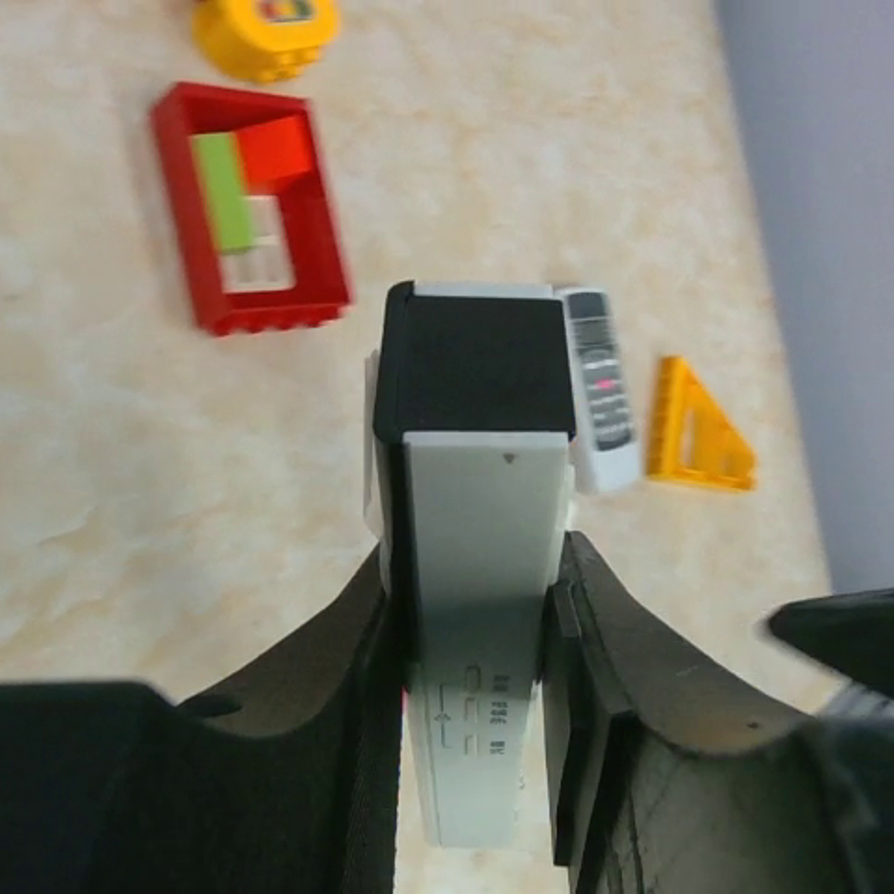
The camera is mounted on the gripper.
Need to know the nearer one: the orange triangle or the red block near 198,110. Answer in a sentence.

The closer one is the red block.

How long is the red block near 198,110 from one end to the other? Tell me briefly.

Somewhere around 4.0 inches.

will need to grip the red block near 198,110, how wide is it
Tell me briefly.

Something like 2.7 inches.

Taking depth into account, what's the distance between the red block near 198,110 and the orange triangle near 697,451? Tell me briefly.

~16.6 inches

